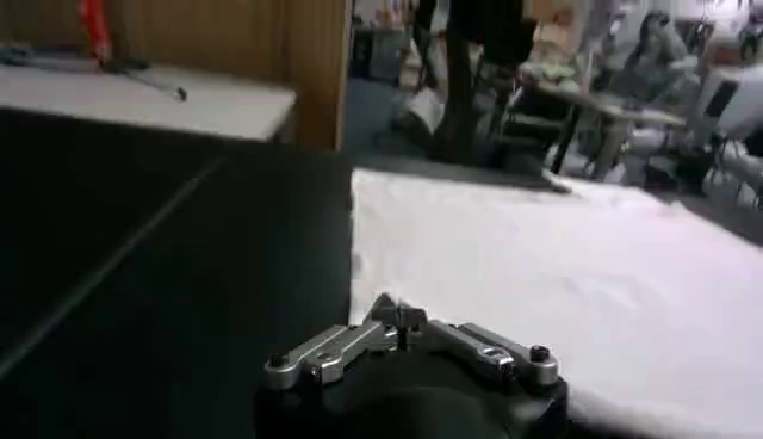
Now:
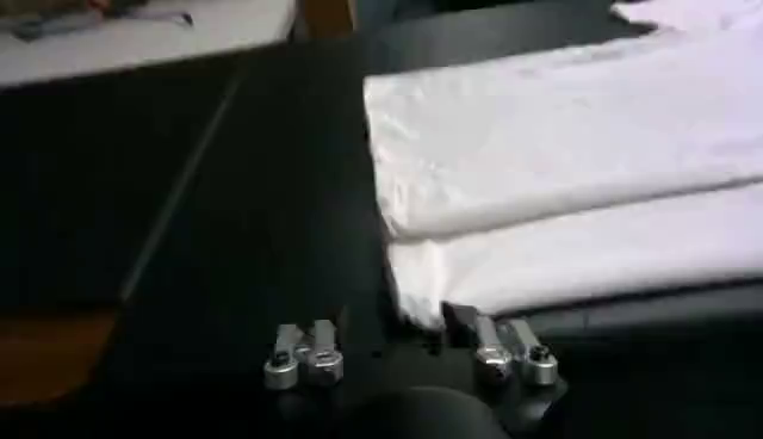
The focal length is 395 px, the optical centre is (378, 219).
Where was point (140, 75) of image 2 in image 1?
[113, 132]
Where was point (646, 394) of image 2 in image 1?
out of view
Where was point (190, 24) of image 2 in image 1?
[182, 100]
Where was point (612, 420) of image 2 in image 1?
out of view
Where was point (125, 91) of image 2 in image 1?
[92, 142]
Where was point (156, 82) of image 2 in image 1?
[128, 143]
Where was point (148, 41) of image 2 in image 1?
[135, 102]
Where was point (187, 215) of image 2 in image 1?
[108, 293]
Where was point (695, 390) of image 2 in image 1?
out of view
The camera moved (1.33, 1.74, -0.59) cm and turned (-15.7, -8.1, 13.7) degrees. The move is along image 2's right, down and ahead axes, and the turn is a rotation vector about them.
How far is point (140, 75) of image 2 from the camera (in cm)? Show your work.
In image 1: (113, 132)
Lens distortion: small
Corrected for the turn = (113, 132) rotated by (15.7, 8.1, -13.7) degrees = (146, 84)
Disparity in y = 84 - 75 = 9 px, too small to triangulate
Estimated depth: about 66.0 cm
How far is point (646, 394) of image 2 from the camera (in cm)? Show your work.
In image 1: out of view, so can't triangulate
Estimated depth: about 20.7 cm
